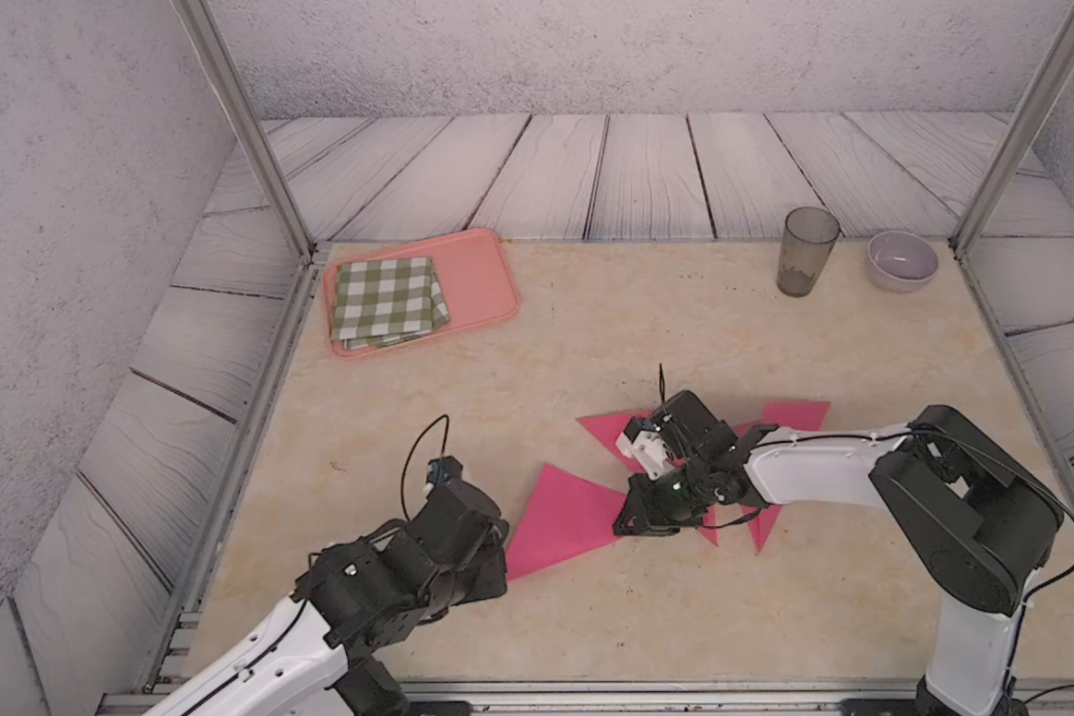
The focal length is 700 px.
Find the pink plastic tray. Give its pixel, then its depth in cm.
(477, 268), 120.6 cm
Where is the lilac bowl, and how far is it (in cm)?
(898, 260), 116.5 cm
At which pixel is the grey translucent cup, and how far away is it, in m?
(808, 239), 1.070 m
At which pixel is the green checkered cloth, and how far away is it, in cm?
(375, 304), 113.9 cm
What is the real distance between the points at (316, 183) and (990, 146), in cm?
111.2
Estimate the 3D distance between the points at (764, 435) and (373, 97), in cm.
76.1
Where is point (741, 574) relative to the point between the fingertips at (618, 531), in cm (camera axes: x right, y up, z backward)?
15.1, -4.2, 3.4
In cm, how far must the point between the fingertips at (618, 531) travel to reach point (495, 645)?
20.0
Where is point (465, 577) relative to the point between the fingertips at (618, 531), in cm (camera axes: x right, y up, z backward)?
-15.5, 3.2, 22.5
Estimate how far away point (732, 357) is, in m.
1.082
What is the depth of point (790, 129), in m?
1.110
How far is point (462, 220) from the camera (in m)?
1.244
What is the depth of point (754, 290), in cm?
117.3
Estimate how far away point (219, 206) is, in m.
1.010
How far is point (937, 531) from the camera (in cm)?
48.9
